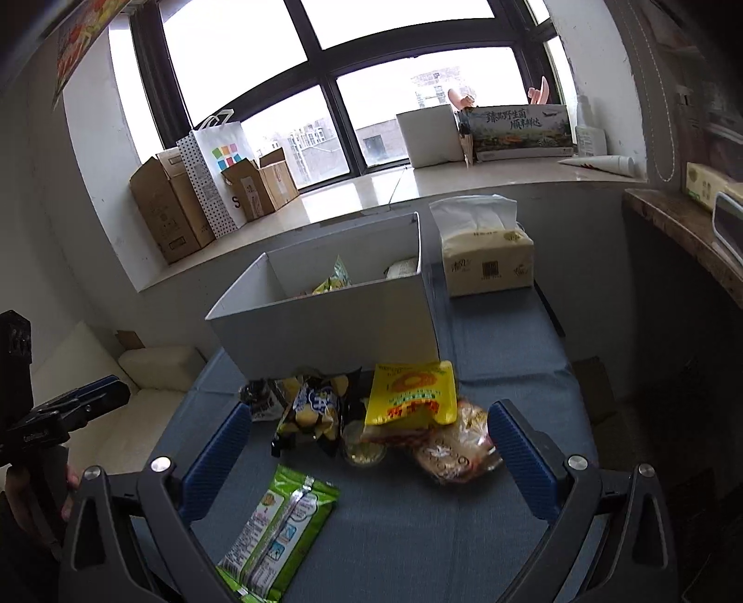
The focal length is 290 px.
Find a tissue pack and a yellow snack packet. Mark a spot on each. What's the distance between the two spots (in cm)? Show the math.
Tissue pack: at (486, 252), depth ≈ 35.8 cm
Yellow snack packet: at (411, 396), depth ≈ 24.5 cm
Offset in the image plane ≈ 20.4 cm
Depth offset = 35.8 − 24.5 = 11.3 cm
Distance = √(offset in the image plane² + depth offset²) = √(20.4² + 11.3²) = 23.3 cm
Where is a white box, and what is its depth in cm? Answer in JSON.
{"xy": [274, 333], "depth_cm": 33.1}
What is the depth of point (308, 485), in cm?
23.7
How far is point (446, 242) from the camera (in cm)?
39.2
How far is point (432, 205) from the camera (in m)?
0.391
